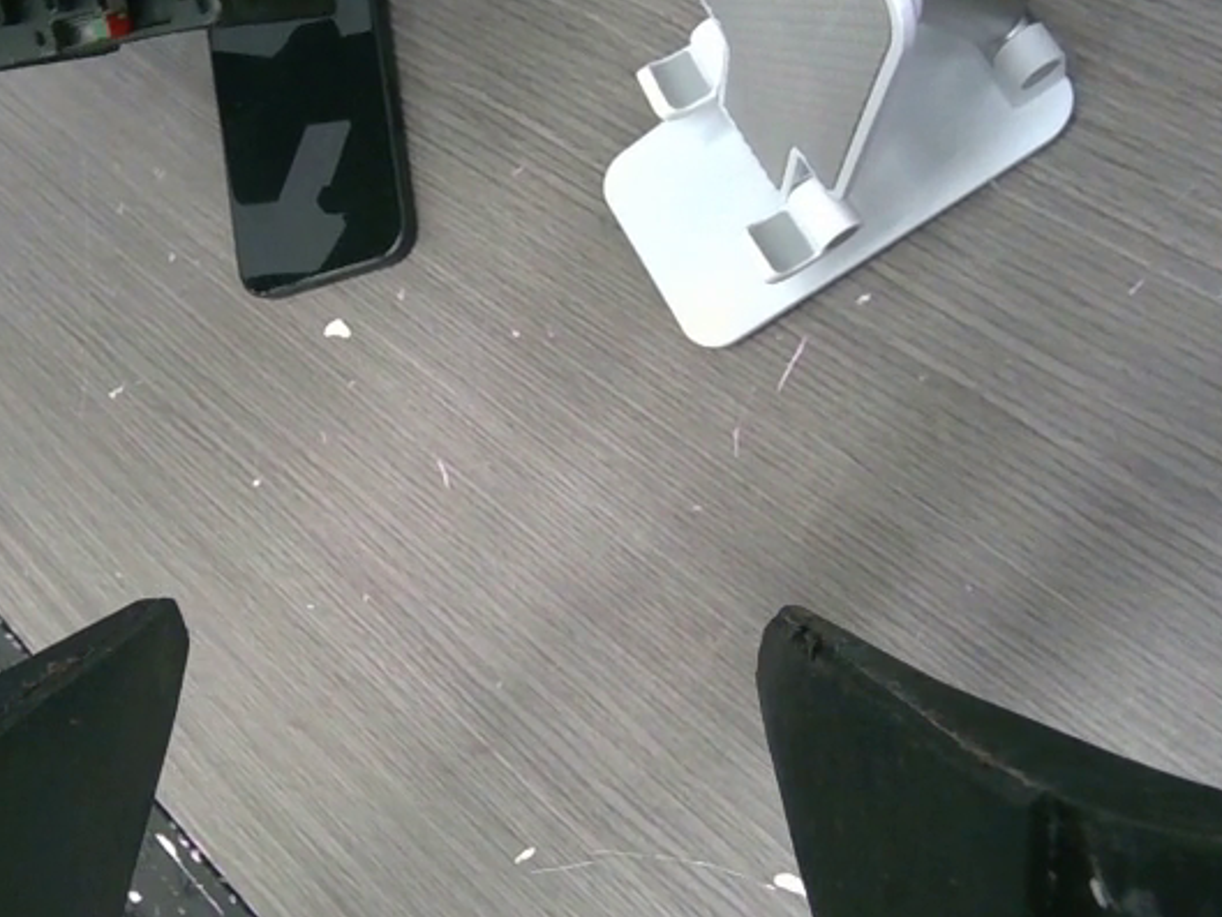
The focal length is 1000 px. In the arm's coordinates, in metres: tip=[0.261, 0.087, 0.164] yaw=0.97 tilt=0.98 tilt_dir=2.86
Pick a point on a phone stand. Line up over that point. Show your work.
Phone stand: at (865, 86)
Where the gripper would land: (697, 584)
Error right in the picture ≈ 0.055 m
Error up in the picture ≈ 0.096 m
Picture right, in the arm's axes = (cos(yaw), sin(yaw)) = (cos(0.97), sin(0.97)) = (0.565, 0.825)
Picture up, in the arm's axes = (-sin(yaw), cos(yaw)) = (-0.825, 0.565)
Move = error right × picture right + error up × picture up = 0.055 × (0.565, 0.825) + 0.096 × (-0.825, 0.565) = (-0.048, 0.100) m
Goal = tip + move = (0.261, 0.087) + (-0.048, 0.100) = (0.213, 0.187) m
Length of the move = √((-0.048)² + 0.100²) = 0.111 m
Lined up to begin with (within 0.02 m)? 0.111 ≥ 0.02, so no
